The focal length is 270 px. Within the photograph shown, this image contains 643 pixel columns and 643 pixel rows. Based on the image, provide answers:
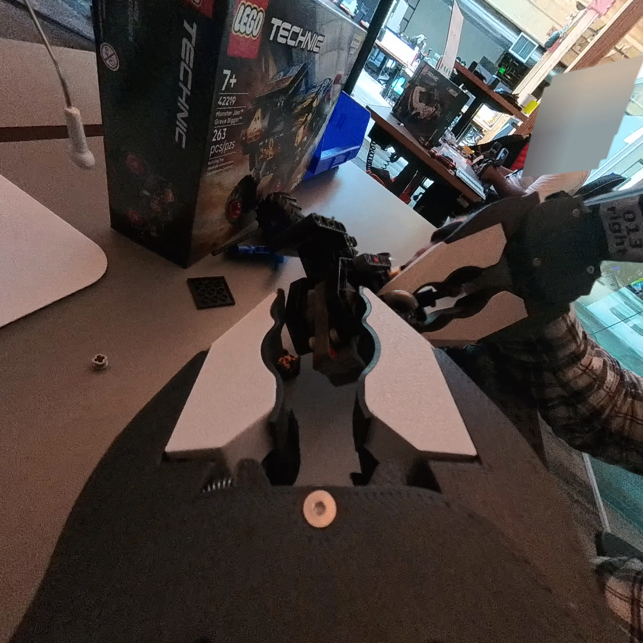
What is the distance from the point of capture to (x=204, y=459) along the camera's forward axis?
0.062 metres

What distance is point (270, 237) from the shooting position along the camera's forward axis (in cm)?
30.3

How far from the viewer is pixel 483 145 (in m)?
2.292

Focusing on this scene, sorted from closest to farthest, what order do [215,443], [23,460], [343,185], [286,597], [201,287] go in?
[286,597]
[215,443]
[23,460]
[201,287]
[343,185]

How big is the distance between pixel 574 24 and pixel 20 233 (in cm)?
706.3

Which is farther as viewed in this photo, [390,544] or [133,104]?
[133,104]

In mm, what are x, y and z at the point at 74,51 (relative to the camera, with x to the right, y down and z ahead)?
(-326, -357, 357)

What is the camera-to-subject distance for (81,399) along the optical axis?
0.514 feet

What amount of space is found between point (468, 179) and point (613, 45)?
262.2cm

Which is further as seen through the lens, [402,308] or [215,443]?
[402,308]

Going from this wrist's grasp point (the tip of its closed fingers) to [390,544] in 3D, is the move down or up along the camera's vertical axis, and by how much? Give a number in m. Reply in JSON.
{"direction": "down", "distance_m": 0.052}

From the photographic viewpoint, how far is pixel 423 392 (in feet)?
0.253

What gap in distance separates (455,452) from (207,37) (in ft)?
0.660

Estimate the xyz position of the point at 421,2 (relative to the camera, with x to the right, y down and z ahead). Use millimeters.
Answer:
(1606, -5131, 4335)

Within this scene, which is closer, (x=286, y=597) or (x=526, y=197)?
(x=286, y=597)

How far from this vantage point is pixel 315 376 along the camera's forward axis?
0.240m

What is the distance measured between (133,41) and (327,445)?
27.1 centimetres

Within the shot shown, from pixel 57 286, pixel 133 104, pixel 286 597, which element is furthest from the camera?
pixel 57 286

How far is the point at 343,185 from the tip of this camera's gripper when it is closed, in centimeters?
44.3

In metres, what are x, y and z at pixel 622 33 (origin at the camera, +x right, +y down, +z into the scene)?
(2.610, -2.497, 2.337)

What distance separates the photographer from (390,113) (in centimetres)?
162.8

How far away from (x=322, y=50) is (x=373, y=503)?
0.308 metres

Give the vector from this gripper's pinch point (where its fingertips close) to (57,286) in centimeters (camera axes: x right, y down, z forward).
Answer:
(-17.9, -0.8, 3.1)

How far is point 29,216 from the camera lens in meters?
0.202

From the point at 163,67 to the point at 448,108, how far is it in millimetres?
1660

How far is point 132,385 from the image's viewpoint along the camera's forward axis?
17.2 cm

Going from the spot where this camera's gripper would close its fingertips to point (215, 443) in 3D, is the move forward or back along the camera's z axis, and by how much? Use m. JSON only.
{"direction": "back", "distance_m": 0.088}
